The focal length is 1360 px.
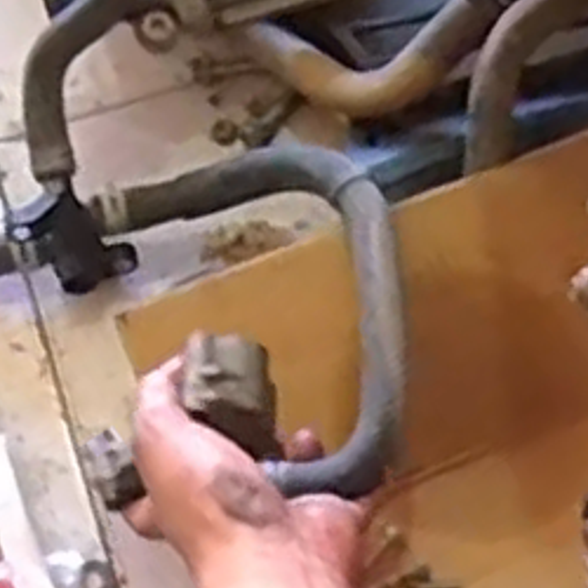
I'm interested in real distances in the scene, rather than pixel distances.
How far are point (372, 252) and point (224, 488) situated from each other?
178mm

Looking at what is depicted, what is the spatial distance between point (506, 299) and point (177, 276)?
18.6 centimetres

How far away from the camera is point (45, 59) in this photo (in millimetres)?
708

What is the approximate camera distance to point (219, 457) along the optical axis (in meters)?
0.512

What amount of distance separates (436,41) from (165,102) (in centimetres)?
18.4

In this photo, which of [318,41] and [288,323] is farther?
[318,41]

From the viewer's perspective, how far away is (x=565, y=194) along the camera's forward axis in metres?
0.680

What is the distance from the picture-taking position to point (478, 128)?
679mm

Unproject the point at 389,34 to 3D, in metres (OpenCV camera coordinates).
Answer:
(0.054, -0.147, 0.769)

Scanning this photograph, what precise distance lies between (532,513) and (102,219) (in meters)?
0.270

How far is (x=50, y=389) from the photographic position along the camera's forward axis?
729 mm

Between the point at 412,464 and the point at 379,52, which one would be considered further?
the point at 379,52

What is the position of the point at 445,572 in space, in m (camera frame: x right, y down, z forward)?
(0.076, 0.140, 0.678)

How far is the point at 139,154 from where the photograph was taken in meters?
0.764

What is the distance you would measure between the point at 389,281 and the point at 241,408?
12.1cm

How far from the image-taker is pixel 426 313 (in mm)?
691

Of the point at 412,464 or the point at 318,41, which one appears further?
the point at 318,41

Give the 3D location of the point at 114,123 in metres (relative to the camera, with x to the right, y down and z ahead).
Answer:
(-0.103, -0.098, 0.780)

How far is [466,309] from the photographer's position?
0.692 meters

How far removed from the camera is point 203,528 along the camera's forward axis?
0.501 m

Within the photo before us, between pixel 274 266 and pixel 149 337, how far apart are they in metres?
0.073
